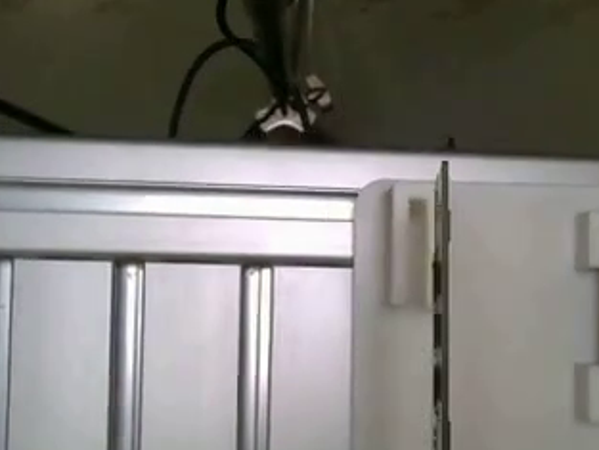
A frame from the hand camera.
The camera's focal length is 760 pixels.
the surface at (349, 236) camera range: 24.0 cm
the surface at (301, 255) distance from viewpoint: 24.0 cm
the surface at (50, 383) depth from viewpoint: 23.8 cm
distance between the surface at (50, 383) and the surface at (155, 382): 3.2 cm
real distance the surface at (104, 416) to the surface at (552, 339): 14.1 cm
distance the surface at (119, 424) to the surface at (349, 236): 9.2 cm
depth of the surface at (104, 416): 23.6 cm
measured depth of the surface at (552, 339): 22.5 cm
